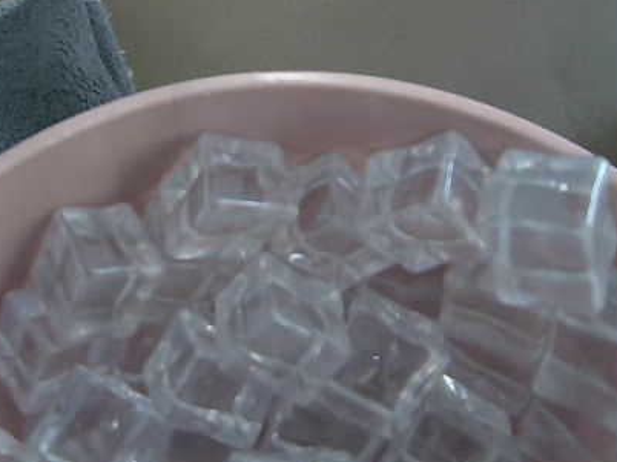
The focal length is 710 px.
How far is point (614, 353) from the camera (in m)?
0.147
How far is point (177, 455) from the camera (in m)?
0.160
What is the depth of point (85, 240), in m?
0.155
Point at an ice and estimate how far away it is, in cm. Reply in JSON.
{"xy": [545, 221], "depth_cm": 14.8}
